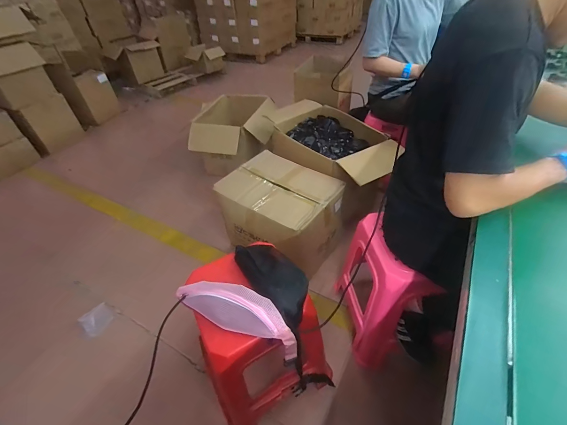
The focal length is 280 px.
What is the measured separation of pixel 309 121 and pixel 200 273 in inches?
48.82

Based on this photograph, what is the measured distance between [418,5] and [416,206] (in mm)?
1032

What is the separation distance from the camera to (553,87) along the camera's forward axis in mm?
686

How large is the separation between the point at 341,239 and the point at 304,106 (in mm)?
1060

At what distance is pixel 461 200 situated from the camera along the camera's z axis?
0.527m

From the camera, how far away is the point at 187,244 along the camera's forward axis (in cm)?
189.6

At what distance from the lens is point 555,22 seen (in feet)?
1.631

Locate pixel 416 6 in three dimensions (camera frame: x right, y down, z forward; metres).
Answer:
(0.566, -0.878, 1.203)

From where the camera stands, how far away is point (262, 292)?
734 millimetres

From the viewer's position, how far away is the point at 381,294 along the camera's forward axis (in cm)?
87.3

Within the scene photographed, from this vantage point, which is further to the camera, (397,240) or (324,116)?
(324,116)

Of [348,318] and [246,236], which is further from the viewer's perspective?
[246,236]

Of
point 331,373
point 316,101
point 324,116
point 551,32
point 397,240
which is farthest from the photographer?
point 316,101

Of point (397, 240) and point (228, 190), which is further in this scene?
point (228, 190)

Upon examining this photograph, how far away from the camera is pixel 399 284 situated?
810 millimetres

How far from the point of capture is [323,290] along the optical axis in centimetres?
134.7

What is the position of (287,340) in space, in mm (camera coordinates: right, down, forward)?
(11, 302, 664)

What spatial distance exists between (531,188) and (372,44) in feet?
3.294

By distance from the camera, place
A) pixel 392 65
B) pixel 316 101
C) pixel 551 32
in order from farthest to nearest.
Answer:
pixel 316 101 > pixel 392 65 > pixel 551 32

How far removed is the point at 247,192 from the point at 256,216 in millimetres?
158

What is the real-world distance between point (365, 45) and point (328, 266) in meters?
1.072

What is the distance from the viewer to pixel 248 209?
120.7 cm

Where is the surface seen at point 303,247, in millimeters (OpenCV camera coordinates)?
(84, 150, 1194)
